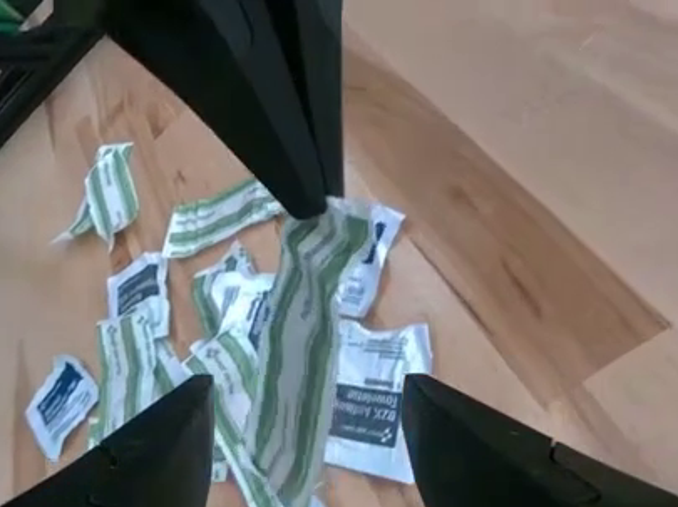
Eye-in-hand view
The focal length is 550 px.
**Question:** In the image, which direction should the white-and-green bandage packet at 211,218 be nudged to increase its distance from the alcohol pad packet at 382,353, left or right?
**Answer:** Left.

**Question:** With image rows numbered from the top starting at zero, is the row number of the white-and-green bandage packet at 211,218 larger than that of the alcohol pad packet at 382,353?
**Answer:** No.

**Question:** Tallying items from right to left across the image, does the alcohol pad packet at 382,353 get tallied before the white-and-green bandage packet at 211,218?
**Answer:** Yes.

**Question:** Were the photo printed and hung upside down on a wall, which of the white-and-green bandage packet at 211,218 or the alcohol pad packet at 382,353 would be seen nearer the floor?
**Answer:** The white-and-green bandage packet.

